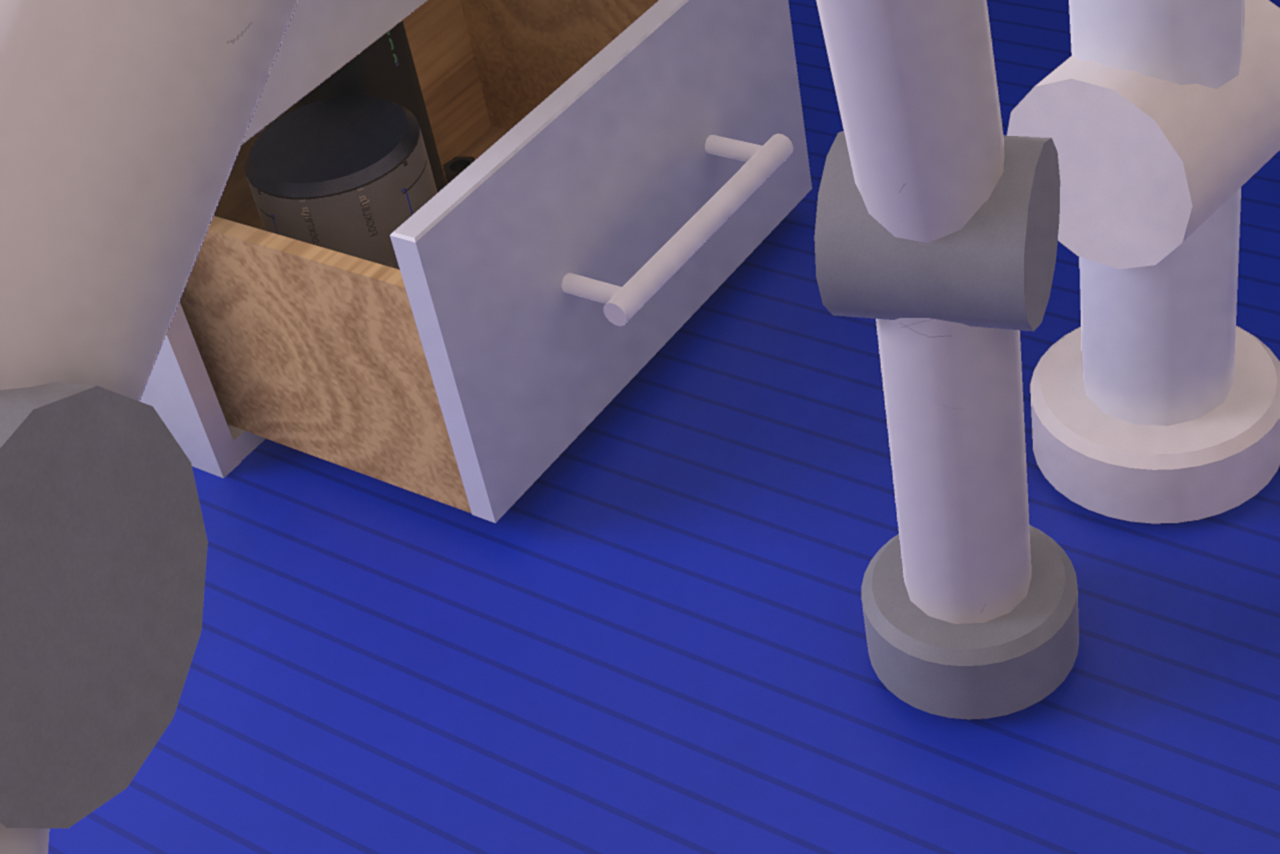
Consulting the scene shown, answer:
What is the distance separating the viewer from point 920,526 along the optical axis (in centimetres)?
65.5

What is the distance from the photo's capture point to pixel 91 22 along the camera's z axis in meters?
0.254

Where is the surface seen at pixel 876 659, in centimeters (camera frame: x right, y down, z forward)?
(8.3, 8.2, 69.9)

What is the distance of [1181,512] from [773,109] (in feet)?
0.874

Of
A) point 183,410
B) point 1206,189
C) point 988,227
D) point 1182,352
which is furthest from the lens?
point 183,410

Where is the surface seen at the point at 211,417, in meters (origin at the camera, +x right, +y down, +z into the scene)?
(-0.182, -0.004, 0.842)

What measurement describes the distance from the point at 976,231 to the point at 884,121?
1.97 inches

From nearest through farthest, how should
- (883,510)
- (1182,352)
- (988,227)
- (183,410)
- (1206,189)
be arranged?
(988,227) < (1206,189) < (1182,352) < (883,510) < (183,410)

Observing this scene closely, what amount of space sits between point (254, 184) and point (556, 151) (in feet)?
0.442

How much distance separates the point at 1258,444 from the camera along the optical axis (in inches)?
28.69

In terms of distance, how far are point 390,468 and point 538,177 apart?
0.466 ft

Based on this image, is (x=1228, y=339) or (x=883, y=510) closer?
(x=1228, y=339)

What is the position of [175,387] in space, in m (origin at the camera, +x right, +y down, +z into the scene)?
(-0.195, -0.017, 0.832)

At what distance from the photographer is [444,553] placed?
799mm

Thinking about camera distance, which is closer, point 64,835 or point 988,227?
point 988,227

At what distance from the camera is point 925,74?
52.0 cm

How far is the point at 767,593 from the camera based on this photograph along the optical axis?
0.752m

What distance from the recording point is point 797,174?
0.915 metres

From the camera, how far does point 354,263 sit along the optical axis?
742 millimetres

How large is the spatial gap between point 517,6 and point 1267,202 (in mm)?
360

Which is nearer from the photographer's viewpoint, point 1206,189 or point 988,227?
point 988,227

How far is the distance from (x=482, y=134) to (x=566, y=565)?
1.029ft

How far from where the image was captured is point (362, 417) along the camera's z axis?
799 millimetres
